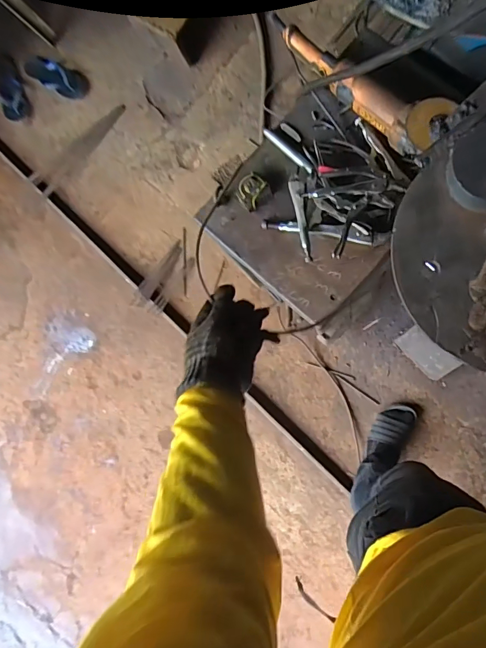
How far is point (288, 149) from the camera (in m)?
0.765
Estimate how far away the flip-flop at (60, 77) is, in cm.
141.4
